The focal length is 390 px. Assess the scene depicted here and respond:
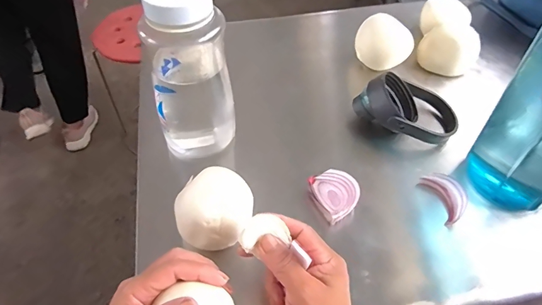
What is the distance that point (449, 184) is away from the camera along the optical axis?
0.445 m

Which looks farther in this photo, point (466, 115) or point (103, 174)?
point (103, 174)

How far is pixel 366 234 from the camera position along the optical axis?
439 mm

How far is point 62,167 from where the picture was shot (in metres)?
1.416

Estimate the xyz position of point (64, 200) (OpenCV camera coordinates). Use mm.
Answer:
(-706, 165, 1327)

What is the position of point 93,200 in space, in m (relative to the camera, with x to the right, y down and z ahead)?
(-0.603, 0.162, 1.319)

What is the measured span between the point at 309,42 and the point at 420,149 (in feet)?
1.151

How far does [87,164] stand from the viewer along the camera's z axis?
142.9 cm

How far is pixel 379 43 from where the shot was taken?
57.5cm

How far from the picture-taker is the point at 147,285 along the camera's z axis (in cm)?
30.8

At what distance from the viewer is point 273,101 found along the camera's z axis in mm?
786

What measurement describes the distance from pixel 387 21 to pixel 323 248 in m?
0.387

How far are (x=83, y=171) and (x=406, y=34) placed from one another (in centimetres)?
123.9

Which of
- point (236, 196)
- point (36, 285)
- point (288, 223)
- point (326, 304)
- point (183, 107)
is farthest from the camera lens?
point (36, 285)

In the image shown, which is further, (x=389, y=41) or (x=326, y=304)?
(x=389, y=41)

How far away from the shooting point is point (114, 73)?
1.742 metres

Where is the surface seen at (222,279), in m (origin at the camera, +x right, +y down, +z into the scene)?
(-0.040, 0.104, 0.318)

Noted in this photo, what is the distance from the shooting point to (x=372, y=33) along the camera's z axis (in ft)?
1.898

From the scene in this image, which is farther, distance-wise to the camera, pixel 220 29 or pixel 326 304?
pixel 220 29

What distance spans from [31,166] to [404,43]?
53.60 inches

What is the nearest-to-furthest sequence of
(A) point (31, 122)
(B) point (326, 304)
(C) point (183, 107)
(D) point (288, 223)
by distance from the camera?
(B) point (326, 304)
(D) point (288, 223)
(C) point (183, 107)
(A) point (31, 122)

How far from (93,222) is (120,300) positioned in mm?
1074

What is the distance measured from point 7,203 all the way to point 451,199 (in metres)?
1.384
